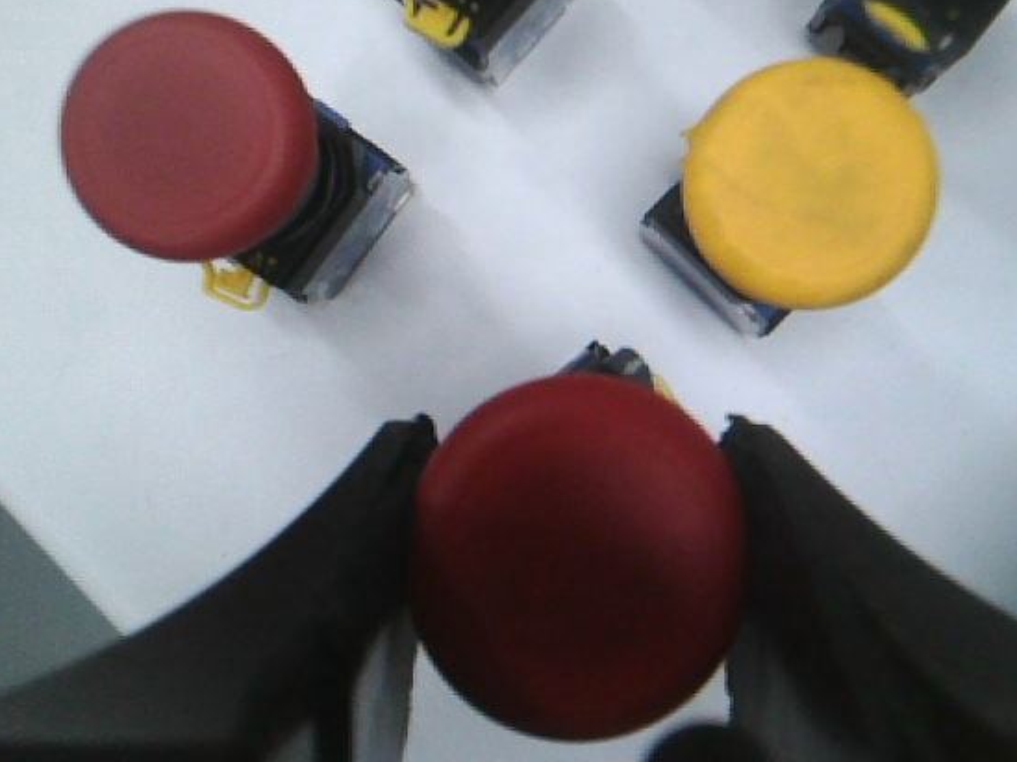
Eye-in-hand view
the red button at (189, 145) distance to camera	137 mm
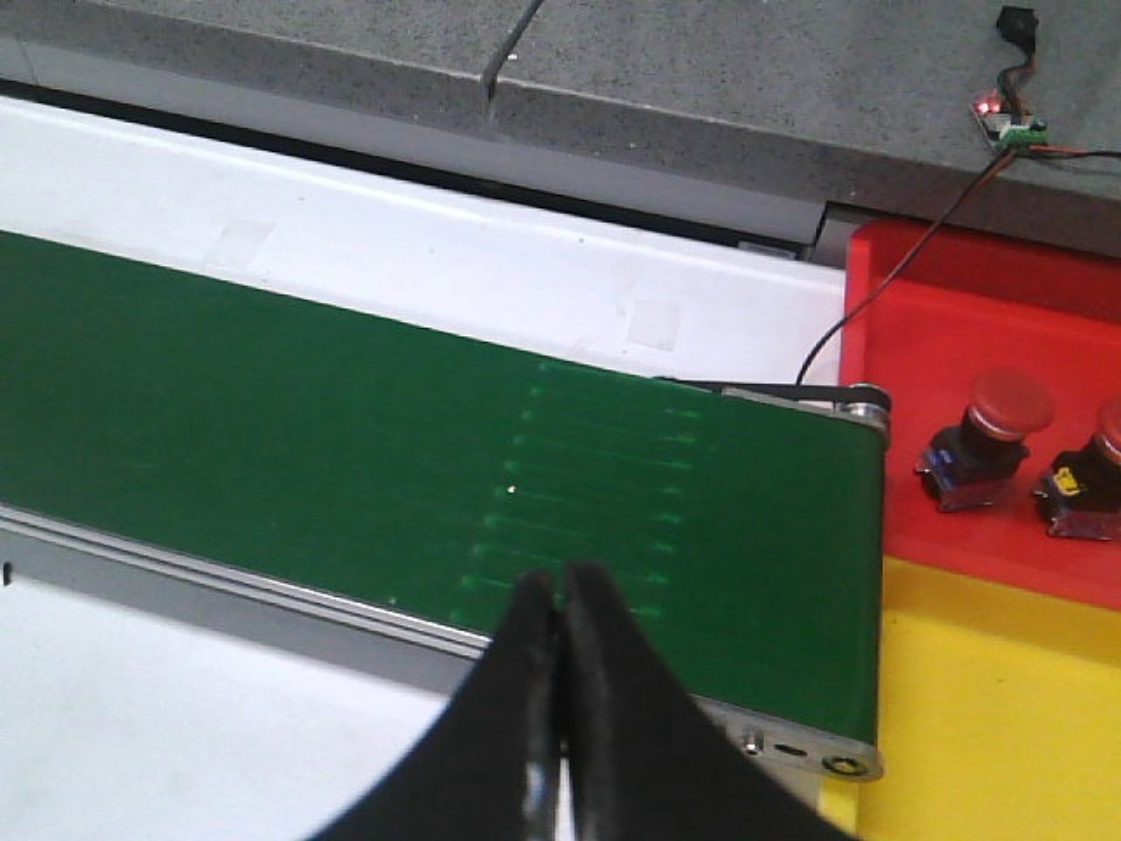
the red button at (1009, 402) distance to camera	402 mm
